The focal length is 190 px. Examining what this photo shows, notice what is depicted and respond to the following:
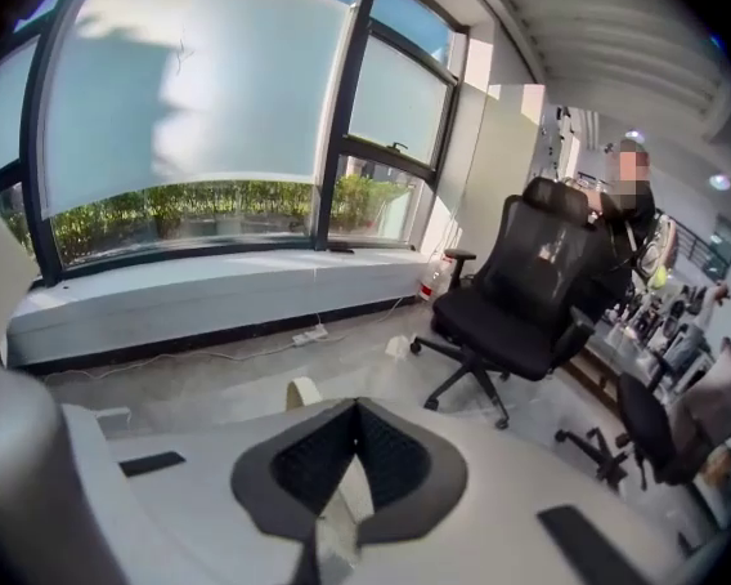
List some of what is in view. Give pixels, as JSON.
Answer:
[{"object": "lid", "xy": [297, 394]}]

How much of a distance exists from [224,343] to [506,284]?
1.455 meters

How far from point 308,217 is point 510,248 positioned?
1146 millimetres

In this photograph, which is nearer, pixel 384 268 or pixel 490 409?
pixel 490 409

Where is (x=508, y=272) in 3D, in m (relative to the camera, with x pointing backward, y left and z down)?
(-0.850, -0.714, -0.105)

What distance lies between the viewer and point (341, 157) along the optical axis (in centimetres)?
104.9

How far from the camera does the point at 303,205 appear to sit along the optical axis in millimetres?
1095

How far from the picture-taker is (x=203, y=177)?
2.348 feet

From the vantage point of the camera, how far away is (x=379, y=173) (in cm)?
124.1

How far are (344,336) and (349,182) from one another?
97.2 centimetres

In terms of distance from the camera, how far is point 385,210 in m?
1.444

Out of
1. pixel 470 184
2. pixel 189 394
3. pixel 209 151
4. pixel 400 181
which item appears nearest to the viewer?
pixel 189 394

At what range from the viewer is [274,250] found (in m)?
1.052

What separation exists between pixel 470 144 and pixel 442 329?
1321mm

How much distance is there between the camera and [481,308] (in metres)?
0.784

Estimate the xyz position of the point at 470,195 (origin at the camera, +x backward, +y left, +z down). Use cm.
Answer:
(-120.3, -73.4, -68.2)

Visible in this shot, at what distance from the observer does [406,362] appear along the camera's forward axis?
100.2 cm

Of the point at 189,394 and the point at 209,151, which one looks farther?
the point at 209,151
